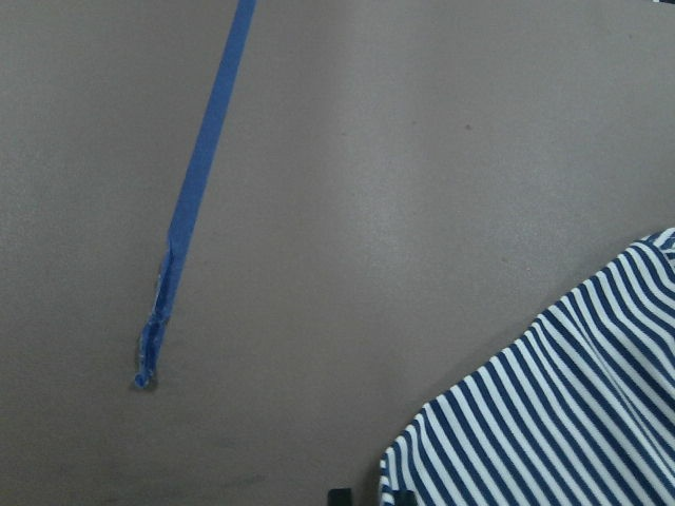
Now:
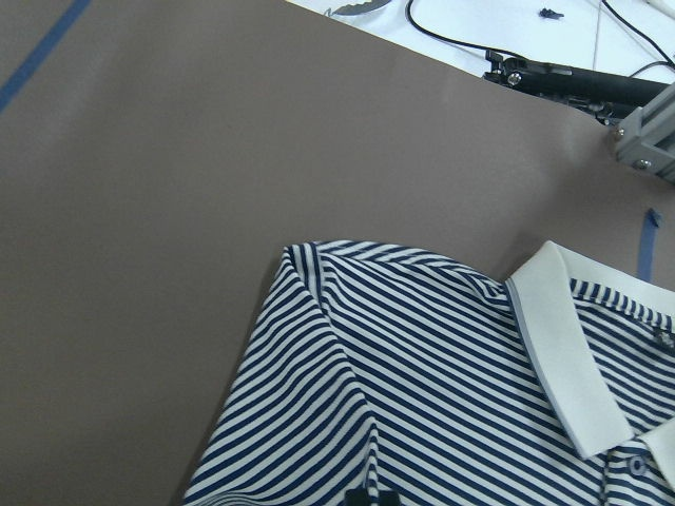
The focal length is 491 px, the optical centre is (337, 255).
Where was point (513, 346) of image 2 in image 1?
out of view
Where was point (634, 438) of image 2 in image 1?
out of view
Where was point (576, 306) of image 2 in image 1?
out of view
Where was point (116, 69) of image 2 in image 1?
[315, 93]
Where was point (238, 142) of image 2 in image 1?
[486, 143]
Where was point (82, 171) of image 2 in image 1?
[333, 219]
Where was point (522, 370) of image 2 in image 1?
out of view
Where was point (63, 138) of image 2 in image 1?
[294, 186]
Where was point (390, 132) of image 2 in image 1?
[640, 91]
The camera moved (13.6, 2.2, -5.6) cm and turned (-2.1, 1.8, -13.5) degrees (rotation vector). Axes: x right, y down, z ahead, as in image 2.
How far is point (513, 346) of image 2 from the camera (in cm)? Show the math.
Match in image 1: out of view, so can't triangulate
Depth by eye ~ 27.8 cm
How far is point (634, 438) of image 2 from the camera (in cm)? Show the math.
Match in image 1: out of view, so can't triangulate
Depth by eye ~ 26.5 cm
